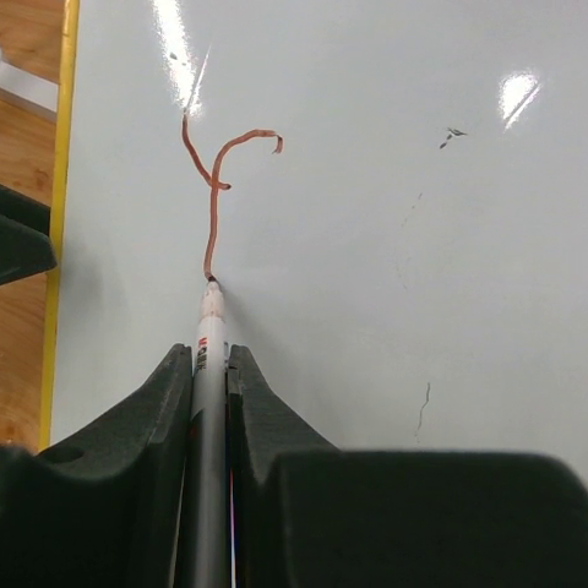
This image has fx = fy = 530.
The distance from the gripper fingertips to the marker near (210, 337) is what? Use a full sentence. The Euclidean distance from the gripper fingertips to the marker near (210, 337) is 0.007 m.
